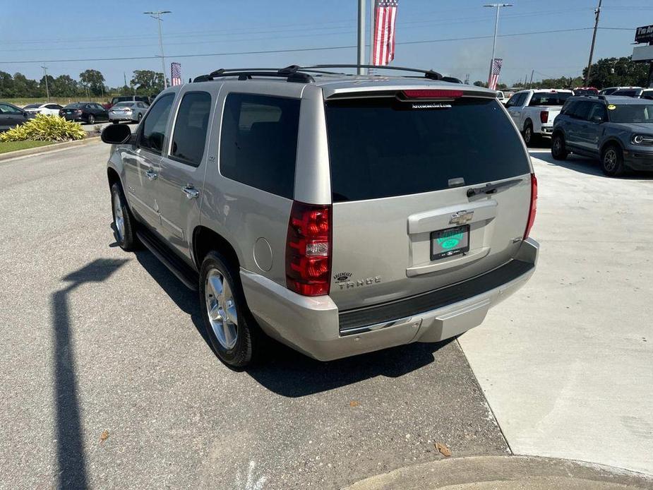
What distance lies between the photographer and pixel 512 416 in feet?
10.1

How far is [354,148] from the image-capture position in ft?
8.72

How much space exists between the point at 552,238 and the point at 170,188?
491cm

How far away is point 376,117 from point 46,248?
5077 mm

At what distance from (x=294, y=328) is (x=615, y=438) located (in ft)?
6.37

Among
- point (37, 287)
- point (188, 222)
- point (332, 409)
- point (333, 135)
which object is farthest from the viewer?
point (37, 287)

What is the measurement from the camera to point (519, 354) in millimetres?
3756

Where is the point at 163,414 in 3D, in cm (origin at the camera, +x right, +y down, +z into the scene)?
(-100, 104, 308)

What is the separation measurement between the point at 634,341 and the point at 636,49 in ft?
194

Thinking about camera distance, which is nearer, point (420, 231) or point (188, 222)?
point (420, 231)

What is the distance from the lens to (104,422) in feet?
9.81

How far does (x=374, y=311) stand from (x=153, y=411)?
4.98 ft

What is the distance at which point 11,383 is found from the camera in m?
3.37

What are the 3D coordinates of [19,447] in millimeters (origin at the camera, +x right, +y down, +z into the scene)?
(-1699, 1119, 2777)

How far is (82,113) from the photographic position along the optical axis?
31922 millimetres

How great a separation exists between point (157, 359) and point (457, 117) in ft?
8.84

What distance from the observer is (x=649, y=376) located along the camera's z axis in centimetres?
345

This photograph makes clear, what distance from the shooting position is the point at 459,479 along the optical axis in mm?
2604

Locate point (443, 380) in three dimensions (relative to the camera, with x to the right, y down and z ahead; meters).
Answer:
(0.81, 0.94, 3.46)

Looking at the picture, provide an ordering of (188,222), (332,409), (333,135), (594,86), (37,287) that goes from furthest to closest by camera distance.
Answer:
(594,86) → (37,287) → (188,222) → (332,409) → (333,135)

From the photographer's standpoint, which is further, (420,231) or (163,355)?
(163,355)

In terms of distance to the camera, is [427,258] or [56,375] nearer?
[427,258]

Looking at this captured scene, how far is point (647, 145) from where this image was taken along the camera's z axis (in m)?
10.5
